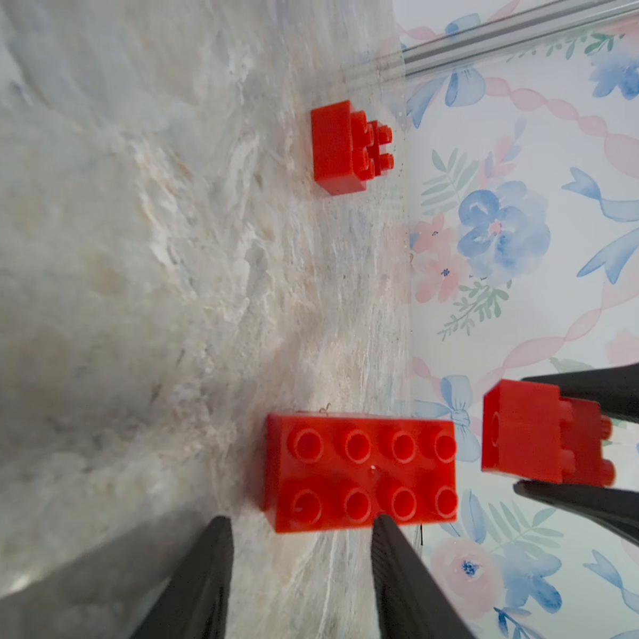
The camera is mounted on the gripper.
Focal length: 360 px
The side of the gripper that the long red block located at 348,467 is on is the right.
